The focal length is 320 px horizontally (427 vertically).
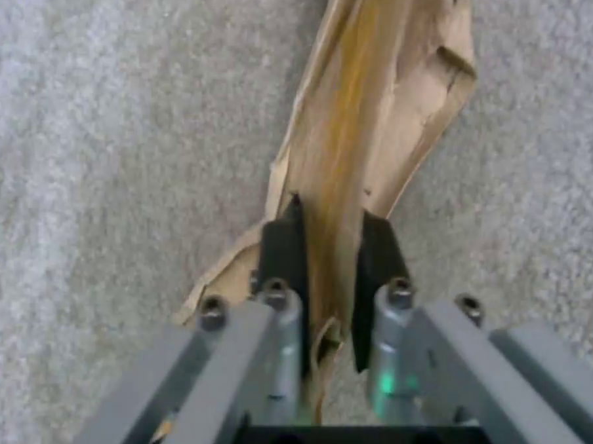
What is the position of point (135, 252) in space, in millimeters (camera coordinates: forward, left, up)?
(151, 77, -11)

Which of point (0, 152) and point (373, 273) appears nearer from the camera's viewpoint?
point (373, 273)

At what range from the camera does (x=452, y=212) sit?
0.484 ft

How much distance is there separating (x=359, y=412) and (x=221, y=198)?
3.89 inches

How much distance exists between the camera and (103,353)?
0.151m

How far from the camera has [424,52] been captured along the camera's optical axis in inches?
5.31

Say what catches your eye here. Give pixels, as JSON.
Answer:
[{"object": "crumpled brown paper bag", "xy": [361, 133]}]

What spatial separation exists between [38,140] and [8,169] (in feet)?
0.060

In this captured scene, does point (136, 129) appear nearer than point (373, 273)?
No

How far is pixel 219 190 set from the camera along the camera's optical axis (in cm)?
15.0

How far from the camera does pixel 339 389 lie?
0.149 m

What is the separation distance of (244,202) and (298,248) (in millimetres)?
55

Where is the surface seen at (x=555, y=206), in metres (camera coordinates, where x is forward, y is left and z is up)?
(0.147, -0.119, 0.005)

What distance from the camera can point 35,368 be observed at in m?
0.152

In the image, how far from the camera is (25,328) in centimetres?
15.2

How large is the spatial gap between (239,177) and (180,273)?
4.5cm

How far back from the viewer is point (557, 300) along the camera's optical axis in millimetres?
148
